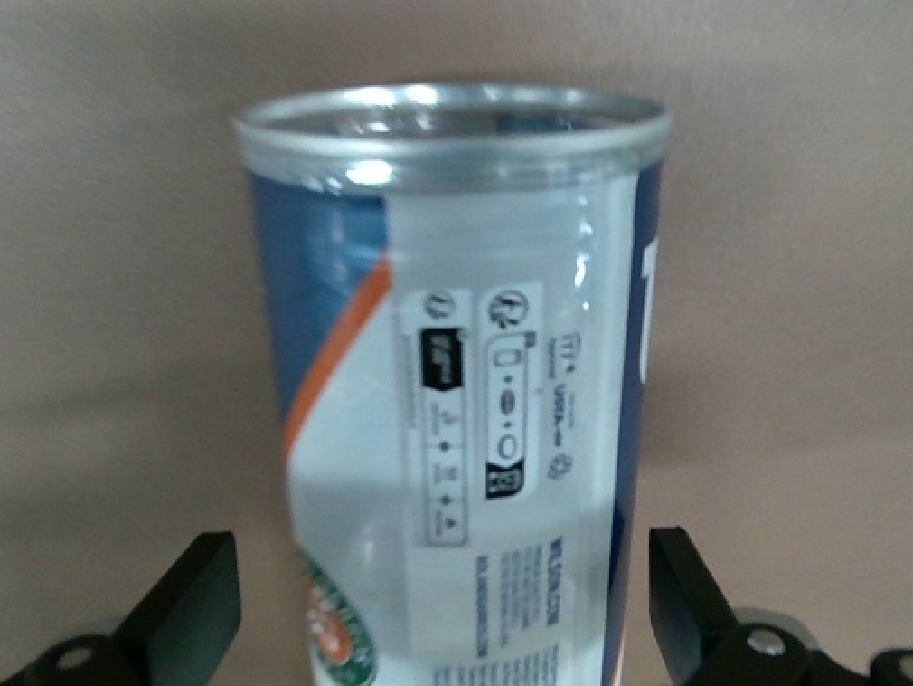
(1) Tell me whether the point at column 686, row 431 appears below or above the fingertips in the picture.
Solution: above
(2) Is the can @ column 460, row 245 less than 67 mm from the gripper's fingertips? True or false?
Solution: false
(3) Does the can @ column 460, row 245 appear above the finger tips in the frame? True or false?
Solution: true
